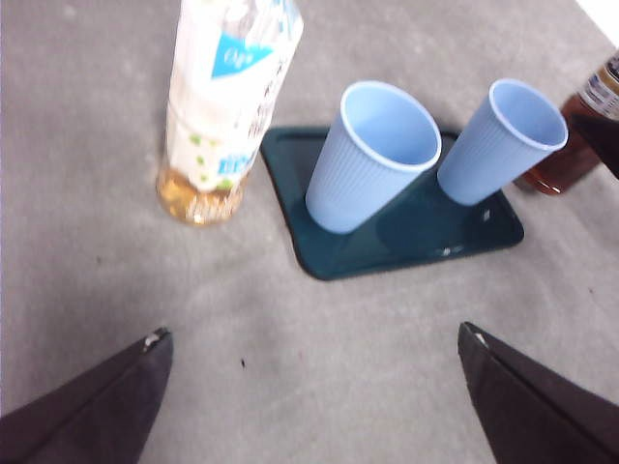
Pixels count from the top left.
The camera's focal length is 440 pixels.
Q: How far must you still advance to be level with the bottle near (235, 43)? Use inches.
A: The bottle near (235, 43) is 5.1 inches ahead.
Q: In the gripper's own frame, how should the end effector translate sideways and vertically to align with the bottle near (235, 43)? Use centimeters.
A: Go 4.1 centimeters left and 8.2 centimeters up.
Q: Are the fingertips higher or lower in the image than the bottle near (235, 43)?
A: In the image, the fingertips appear lower than the bottle near (235, 43).
